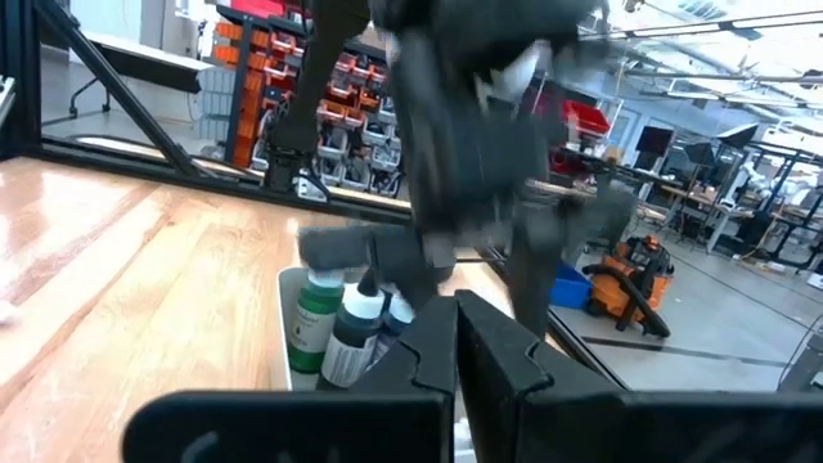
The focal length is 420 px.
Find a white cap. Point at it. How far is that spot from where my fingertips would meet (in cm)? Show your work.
Where the fingertips would meet: pixel (453, 303), depth ≈ 10.9 cm
White cap: pixel (364, 306), depth ≈ 30.8 cm
Forward = object depth - fingertip depth = 30.8 - 10.9 = 19.9 cm
Right of the fingertips ≈ -4.6 cm
Down from the fingertips ≈ 3.6 cm
Distance = √(forward² + right² + down²) = √(19.9² + (-4.6)² + 3.6²) = 20.7 cm
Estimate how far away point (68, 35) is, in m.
0.54
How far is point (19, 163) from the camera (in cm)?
55.9
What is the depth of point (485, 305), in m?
0.09
